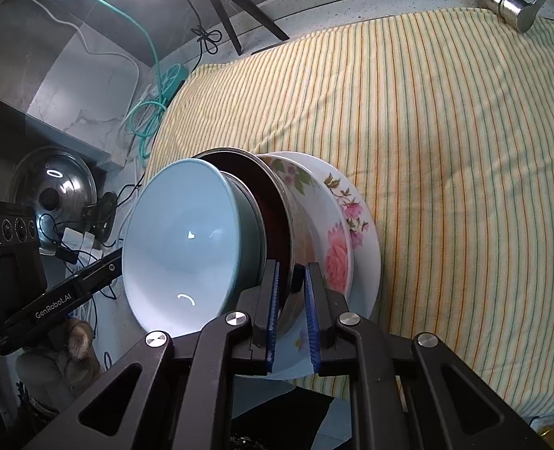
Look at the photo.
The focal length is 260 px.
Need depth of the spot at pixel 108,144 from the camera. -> Maybe 53.7 cm.
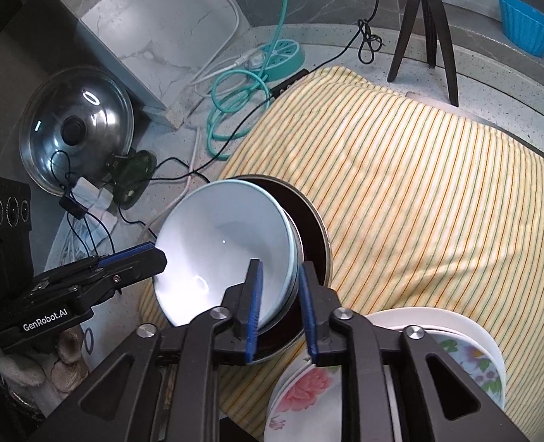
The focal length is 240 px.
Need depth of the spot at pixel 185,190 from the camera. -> Maybe 34.8 cm.
